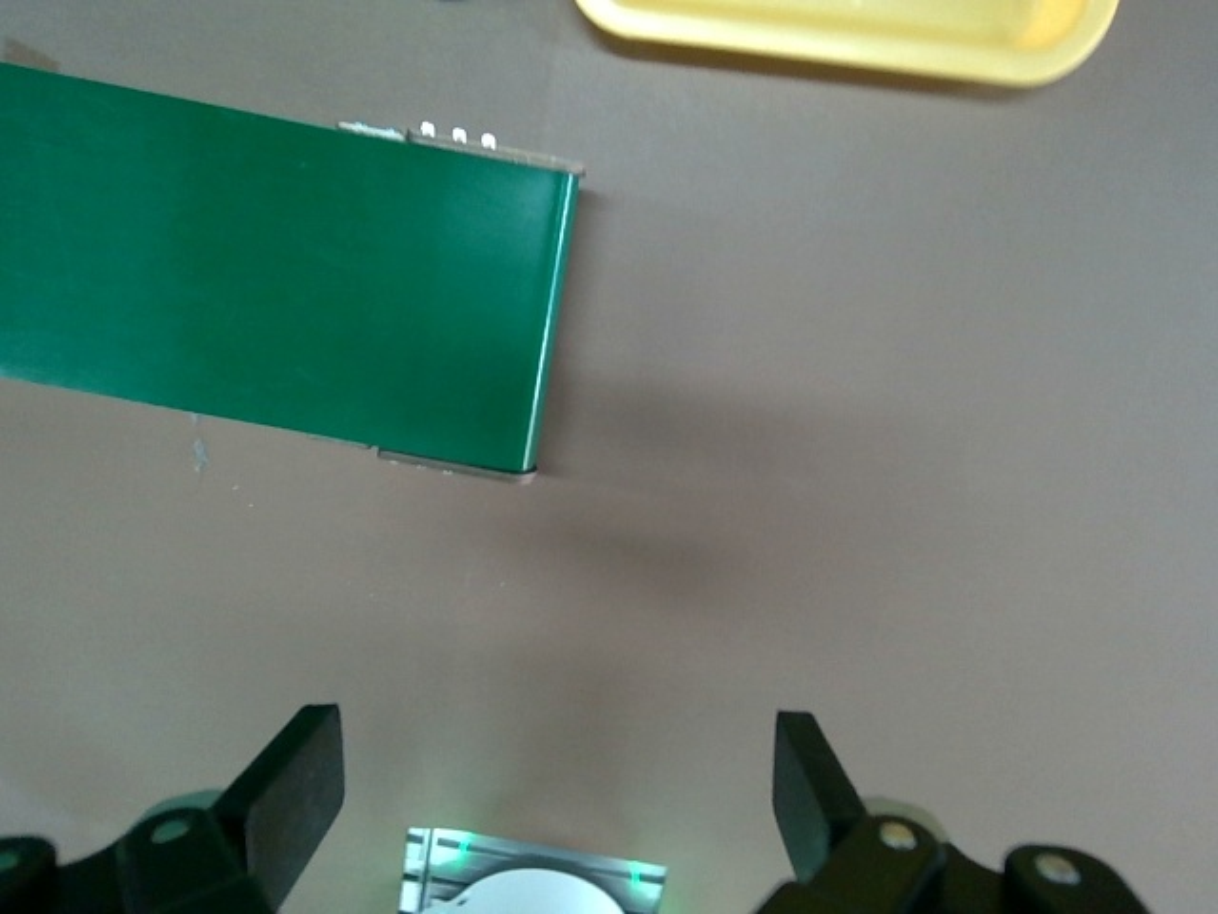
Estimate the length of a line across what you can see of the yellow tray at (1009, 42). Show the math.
Real size ≈ 20.8 cm
Opposite edges: (665, 42), (1099, 42)
Apparent size = 1099 - 665 = 434 px
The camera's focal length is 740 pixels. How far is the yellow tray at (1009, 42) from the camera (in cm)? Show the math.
Distance = focal length · real size / apparent size = 740 · 20.8 / 434 = 35.5 cm
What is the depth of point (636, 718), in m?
0.514
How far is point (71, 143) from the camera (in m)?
0.339
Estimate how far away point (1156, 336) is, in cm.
41.9
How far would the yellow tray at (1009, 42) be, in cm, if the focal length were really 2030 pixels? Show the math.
Distance = focal length · real size / apparent size = 2030 · 20.8 / 434 = 97.3 cm
